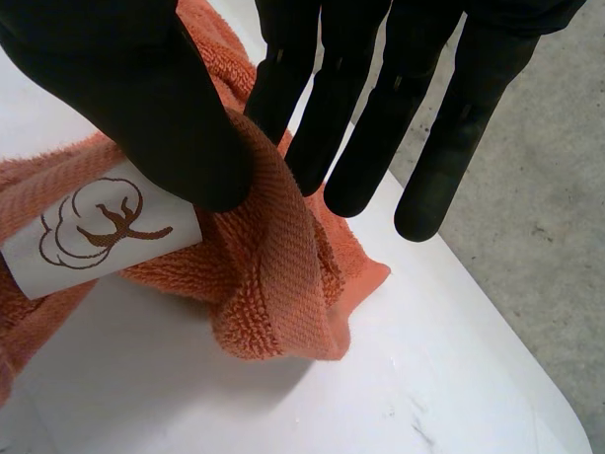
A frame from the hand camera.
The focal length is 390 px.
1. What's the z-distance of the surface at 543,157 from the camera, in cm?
50.7 cm
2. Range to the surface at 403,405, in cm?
22.4 cm
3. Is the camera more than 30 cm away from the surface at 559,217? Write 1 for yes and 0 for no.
1
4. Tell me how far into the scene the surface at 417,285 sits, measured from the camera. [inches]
14.6 in
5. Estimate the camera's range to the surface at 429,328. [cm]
32.6 cm
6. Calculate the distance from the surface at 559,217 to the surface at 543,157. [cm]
8.1 cm
